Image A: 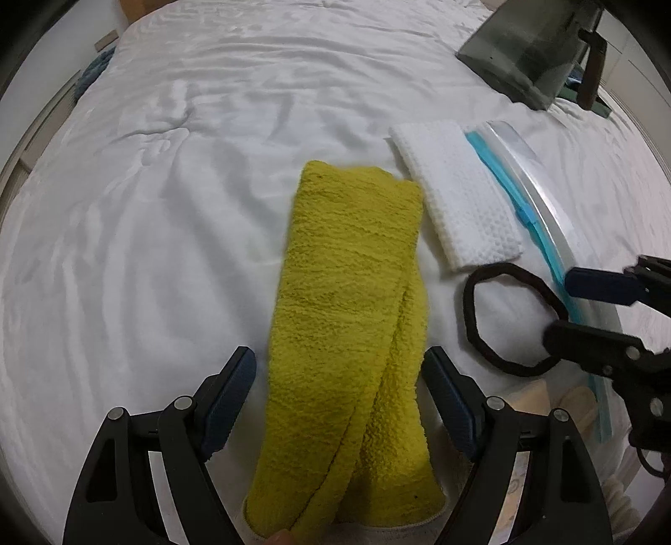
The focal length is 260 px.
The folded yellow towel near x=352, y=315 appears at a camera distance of 9.7 centimeters.
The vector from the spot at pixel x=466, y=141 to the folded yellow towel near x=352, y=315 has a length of 13.6 centimeters.
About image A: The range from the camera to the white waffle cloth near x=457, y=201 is 12.2 centimeters.
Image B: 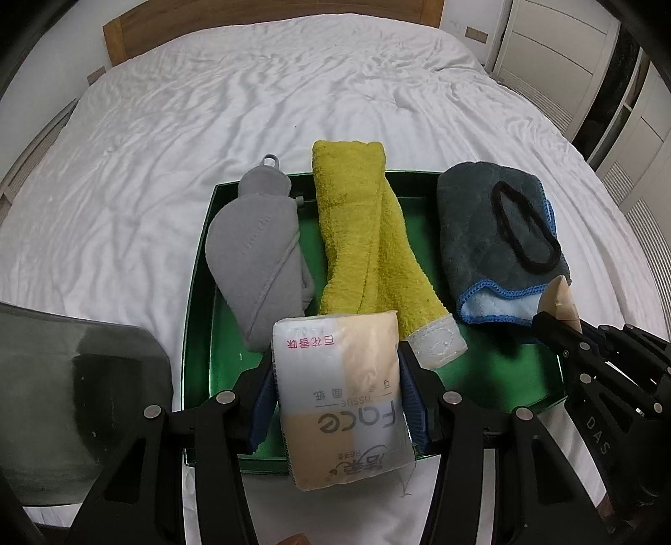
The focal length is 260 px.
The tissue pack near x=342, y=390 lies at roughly 9.2 centimeters from the camera.
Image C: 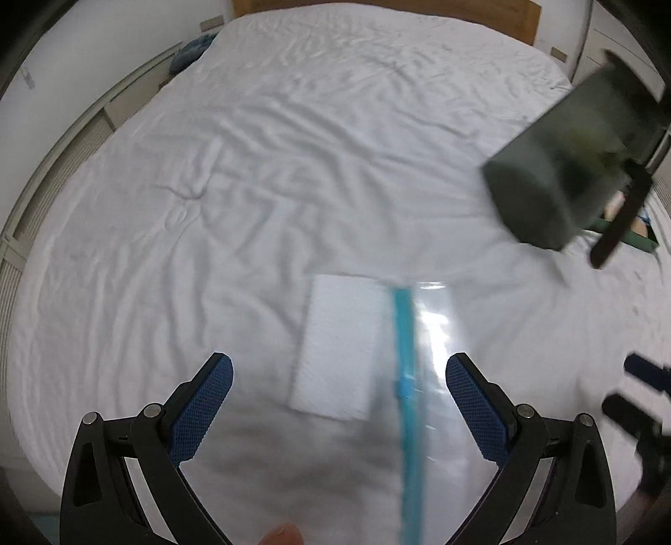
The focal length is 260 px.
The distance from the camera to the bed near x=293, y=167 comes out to 22.6 centimeters.
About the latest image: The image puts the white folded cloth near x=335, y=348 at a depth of 15.7 centimeters.
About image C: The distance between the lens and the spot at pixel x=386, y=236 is 19.0 centimeters.
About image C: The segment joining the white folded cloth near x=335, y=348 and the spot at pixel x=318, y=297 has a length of 3.6 centimeters.
